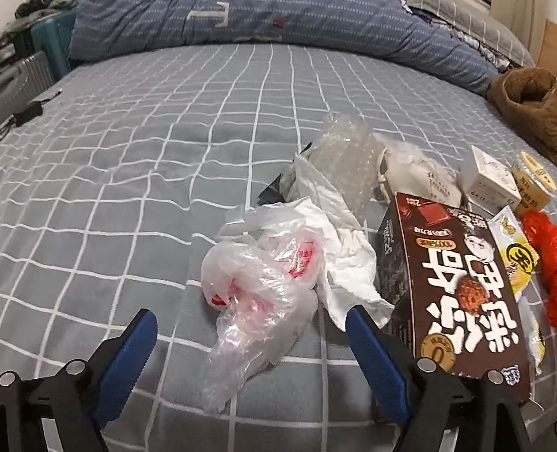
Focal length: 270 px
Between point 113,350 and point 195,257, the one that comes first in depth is point 113,350.
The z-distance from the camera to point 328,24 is 61.3 cm.
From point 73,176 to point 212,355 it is 24.4 cm.
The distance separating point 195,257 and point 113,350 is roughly 10.4 cm.
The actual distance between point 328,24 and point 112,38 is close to 63.5 cm.
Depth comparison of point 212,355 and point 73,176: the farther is point 73,176.
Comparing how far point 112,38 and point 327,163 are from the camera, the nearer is point 327,163.
